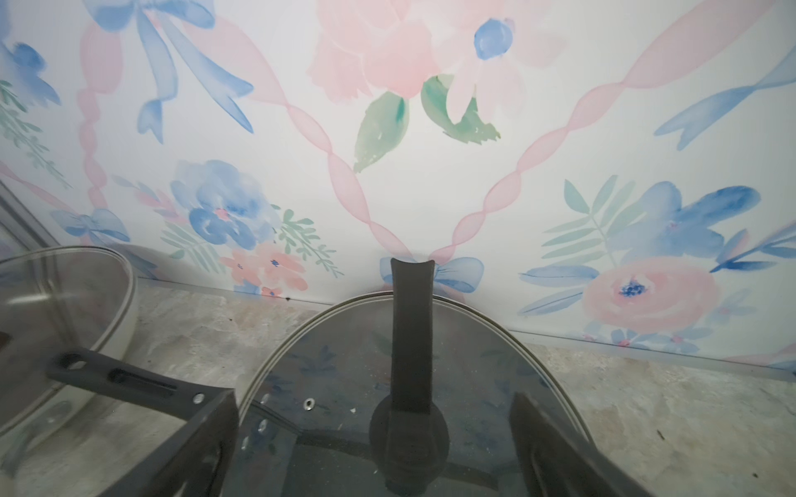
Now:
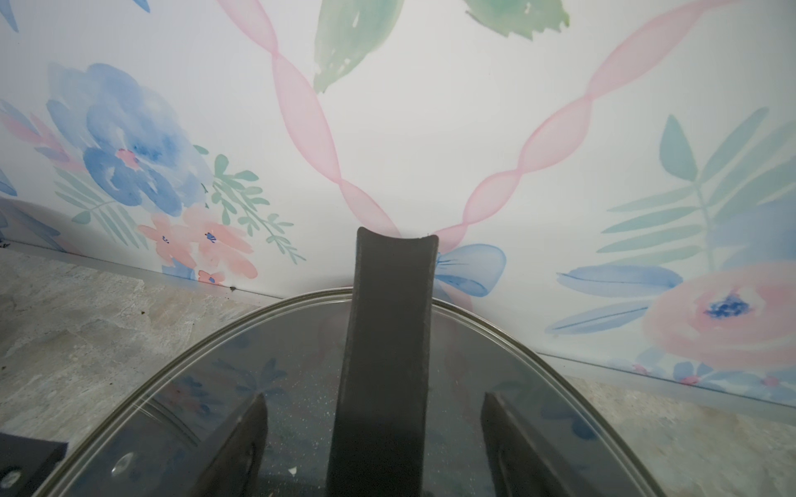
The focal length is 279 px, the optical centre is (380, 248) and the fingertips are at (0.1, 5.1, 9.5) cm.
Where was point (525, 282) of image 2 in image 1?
[498, 281]
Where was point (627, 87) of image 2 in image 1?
[538, 166]
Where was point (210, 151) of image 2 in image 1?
[282, 207]
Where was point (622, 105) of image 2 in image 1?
[538, 175]
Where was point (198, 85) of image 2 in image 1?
[278, 170]
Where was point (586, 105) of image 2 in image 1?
[517, 176]
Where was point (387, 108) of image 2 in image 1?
[399, 180]
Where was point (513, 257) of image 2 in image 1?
[488, 264]
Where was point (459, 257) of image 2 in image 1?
[452, 266]
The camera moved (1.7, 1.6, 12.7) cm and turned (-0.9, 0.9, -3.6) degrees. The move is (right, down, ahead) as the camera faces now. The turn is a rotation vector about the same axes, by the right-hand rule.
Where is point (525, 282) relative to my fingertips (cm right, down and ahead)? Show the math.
In image 1: (498, 281)
Lens distortion: small
Corrected for the turn = (498, 281) rotated by (0.9, -0.9, 3.6) degrees = (491, 284)
Shift in x = 491 − 525 = -34 px
Pixels from centre = 491 − 380 = 111 px
Depth = (focal length × move right − pixels from centre × move ahead) ÷ shift = (279 × 1.7 − 111 × 12.7) ÷ (-34) = (474.3 − 1409.7) ÷ (-34) = -935.4 ÷ (-34) = 27.5 cm
Right of the camera ≈ 14.3 cm
Down from the camera ≈ 3.1 cm
Offset = (right, down, depth) − fingertips = (14.3, 3.1, 27.5) − (0.1, 5.1, 9.5) = (14.2, -2.0, 18.0) cm
Between the fingers? no
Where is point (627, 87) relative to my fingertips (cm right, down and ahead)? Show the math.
In image 1: (538, 166)
Lens distortion: small
Corrected for the turn = (538, 166) rotated by (0.9, -0.9, 3.6) degrees = (538, 172)
Shift in x = 538 − 627 = -89 px
Pixels from centre = 538 − 380 = 158 px
Depth = (focal length × move right − pixels from centre × move ahead) ÷ shift = (279 × 1.7 − 158 × 12.7) ÷ (-89) = (474.3 − 2006.6) ÷ (-89) = -1532.3 ÷ (-89) = 17.2 cm
Right of the camera ≈ 15.3 cm
Down from the camera ≈ -9.3 cm
Offset = (right, down, depth) − fingertips = (15.3, -9.3, 17.2) − (0.1, 5.1, 9.5) = (15.2, -14.4, 7.7) cm
Between the fingers? no
